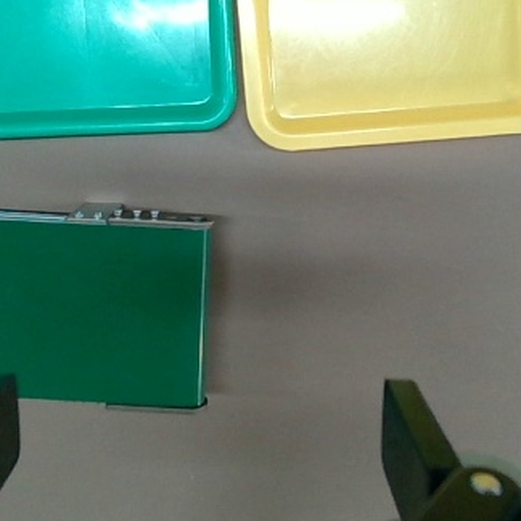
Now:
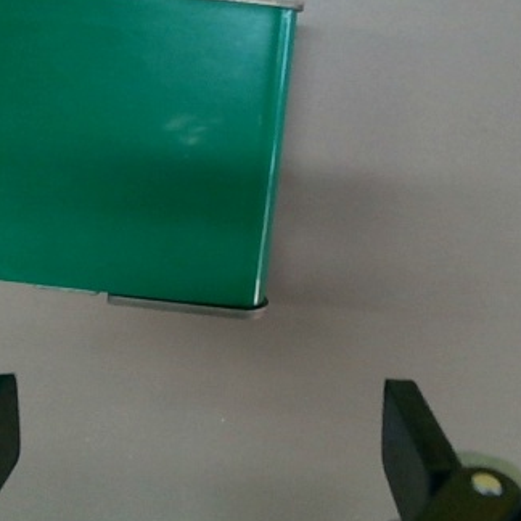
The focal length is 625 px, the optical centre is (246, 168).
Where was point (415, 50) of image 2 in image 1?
[297, 228]
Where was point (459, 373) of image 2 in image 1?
[349, 437]
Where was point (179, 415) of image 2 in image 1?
[161, 475]
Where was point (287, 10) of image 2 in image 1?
[204, 231]
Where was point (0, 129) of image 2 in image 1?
[35, 308]
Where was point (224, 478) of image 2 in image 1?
[195, 518]
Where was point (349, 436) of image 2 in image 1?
[279, 484]
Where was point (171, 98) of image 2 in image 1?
[137, 285]
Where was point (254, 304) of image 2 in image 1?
[198, 404]
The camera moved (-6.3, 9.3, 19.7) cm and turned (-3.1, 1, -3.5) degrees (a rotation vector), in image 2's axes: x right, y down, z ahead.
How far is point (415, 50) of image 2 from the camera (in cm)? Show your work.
Match in image 1: (297, 228)
Lens distortion: small
Corrected for the turn = (297, 228) rotated by (3.1, -1, 3.5) degrees = (283, 197)
Disparity in y = 197 - 50 = 147 px
Pixels from centre = 197 - 168 = 29 px
Depth = (focal length * move down - pixels from centre * move ahead) / disparity = (625 * 9.3 - 29 * 19.7) / 147 = (5812.5 - 571.3) / 147 = 5241.2 / 147 = 35.7 cm
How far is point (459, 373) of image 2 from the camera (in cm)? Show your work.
Match in image 1: (349, 437)
Lens distortion: small
Corrected for the turn = (349, 437) rotated by (3.1, -1, 3.5) degrees = (321, 402)
Disparity in x = 321 - 459 = -138 px
Pixels from centre = 321 - 246 = 75 px
Depth = (focal length * move right - pixels from centre * move ahead) / disparity = (625 * (-6.3) - 75 * 19.7) / (-138) = (-3937.5 - 1477.5) / (-138) = -5415 / (-138) = 39.2 cm
